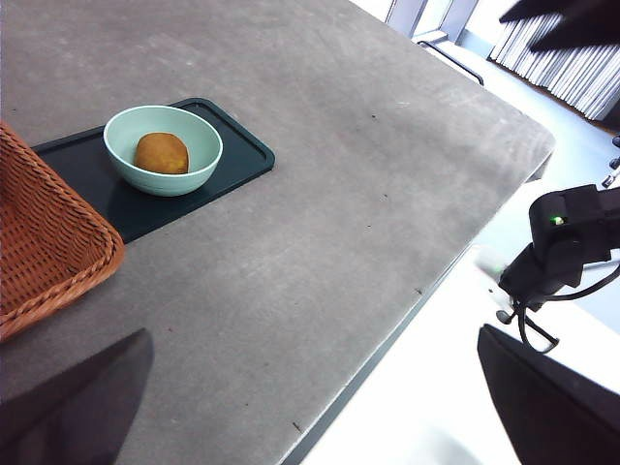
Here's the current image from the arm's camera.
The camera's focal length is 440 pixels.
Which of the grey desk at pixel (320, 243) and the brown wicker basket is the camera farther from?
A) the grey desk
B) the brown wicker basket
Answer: A) the grey desk
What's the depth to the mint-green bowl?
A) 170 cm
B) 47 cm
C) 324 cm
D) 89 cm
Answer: B) 47 cm
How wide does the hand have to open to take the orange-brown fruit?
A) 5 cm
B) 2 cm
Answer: A) 5 cm
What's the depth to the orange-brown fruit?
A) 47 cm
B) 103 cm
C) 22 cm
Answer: A) 47 cm
